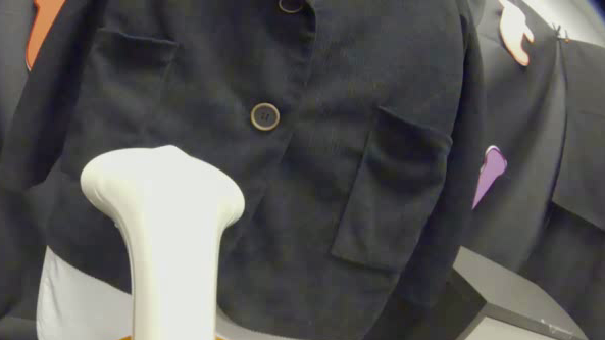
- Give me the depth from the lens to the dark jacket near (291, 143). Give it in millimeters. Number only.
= 269
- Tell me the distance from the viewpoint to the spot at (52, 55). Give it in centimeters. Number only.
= 22.8
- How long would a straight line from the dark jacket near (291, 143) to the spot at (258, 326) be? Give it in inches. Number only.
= 7.2
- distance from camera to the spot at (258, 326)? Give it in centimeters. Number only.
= 26.3
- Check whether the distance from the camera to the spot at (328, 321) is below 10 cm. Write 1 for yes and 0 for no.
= 0
